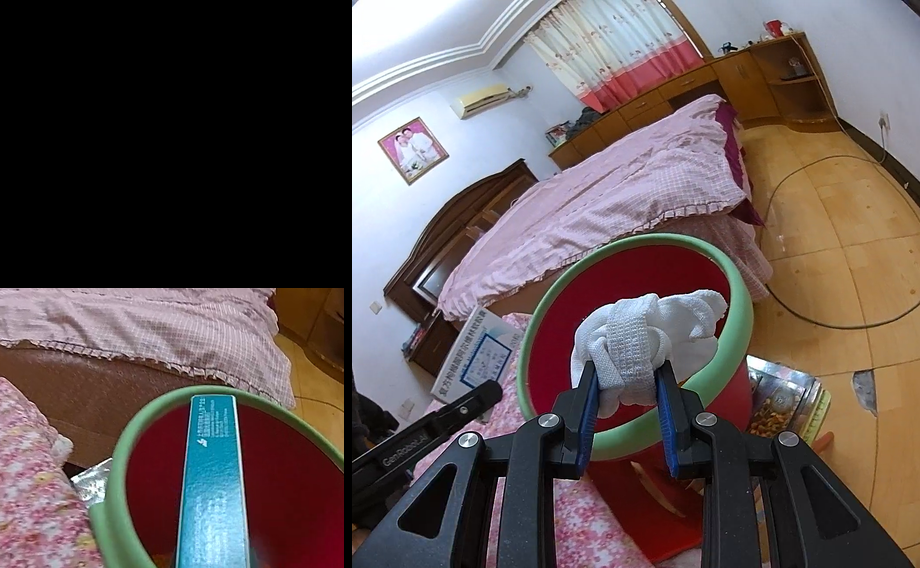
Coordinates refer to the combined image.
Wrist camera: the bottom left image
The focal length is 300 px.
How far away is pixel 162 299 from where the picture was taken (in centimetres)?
86.3

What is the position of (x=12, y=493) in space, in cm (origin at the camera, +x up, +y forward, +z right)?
(-4.2, 19.7, -11.7)

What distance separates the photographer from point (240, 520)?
0.080m

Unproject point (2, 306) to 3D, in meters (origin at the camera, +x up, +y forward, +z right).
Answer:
(0.368, 0.738, -0.500)

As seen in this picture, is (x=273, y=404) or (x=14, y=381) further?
(x=14, y=381)

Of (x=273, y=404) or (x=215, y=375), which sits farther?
(x=215, y=375)

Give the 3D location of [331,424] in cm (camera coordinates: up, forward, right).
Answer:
(4.1, 153.7, 87.7)

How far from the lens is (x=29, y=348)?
659 mm

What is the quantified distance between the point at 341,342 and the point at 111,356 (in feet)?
7.051

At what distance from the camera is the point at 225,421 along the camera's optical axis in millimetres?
118

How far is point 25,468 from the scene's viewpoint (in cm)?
21.8

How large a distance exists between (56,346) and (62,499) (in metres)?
0.542

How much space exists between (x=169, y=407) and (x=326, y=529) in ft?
0.696

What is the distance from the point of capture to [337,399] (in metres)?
1.821

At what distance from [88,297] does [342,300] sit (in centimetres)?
209.7

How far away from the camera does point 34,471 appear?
217 millimetres

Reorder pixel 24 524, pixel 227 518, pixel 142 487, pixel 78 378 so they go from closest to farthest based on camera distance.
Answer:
pixel 227 518, pixel 24 524, pixel 142 487, pixel 78 378

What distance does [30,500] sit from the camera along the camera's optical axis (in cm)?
19.7

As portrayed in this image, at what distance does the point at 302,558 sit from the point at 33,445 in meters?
0.315

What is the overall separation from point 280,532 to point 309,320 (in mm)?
2560

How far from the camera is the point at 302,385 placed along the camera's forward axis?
73.05 inches

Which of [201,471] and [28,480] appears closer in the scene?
[201,471]

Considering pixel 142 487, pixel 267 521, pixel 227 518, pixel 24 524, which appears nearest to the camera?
pixel 227 518
